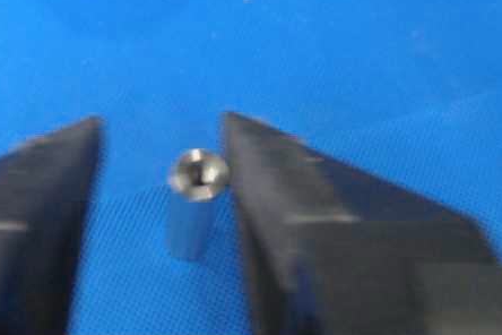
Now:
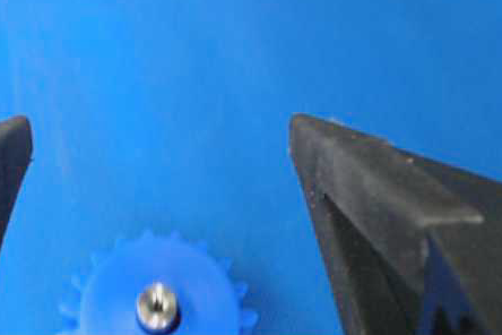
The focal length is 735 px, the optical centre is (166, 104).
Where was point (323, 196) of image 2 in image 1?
on the gripper
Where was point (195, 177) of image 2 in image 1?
out of view
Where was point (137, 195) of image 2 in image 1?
out of view
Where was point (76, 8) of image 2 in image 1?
out of view
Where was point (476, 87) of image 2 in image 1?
out of view
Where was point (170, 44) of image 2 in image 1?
out of view
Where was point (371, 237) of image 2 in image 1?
on the gripper
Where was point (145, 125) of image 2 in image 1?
out of view
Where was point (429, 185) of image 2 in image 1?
on the gripper
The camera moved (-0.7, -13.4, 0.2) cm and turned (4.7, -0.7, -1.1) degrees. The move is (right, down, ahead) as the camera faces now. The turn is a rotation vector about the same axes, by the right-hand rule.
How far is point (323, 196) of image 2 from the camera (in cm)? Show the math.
In image 1: it moves with the camera, so can't triangulate
Depth by eye ≈ 13.4 cm
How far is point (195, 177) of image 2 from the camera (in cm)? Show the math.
In image 1: out of view, so can't triangulate
Depth by eye ≈ 29.2 cm
